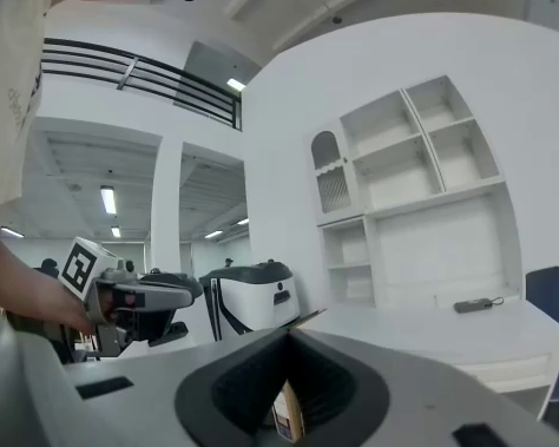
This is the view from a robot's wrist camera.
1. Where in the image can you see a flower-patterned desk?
Not found.
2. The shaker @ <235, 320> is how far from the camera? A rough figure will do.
Not visible.
3. How far back from the lens is the desk @ <440, 333>? A rough figure will do.
398 mm.
4. What's the range from the camera to the surface at <336, 176>? A rough figure will do.
1002 mm.
5. In terms of depth, which comes first from the camera: the surface at <289, 242> or the surface at <362, 138>?
The surface at <362, 138>.
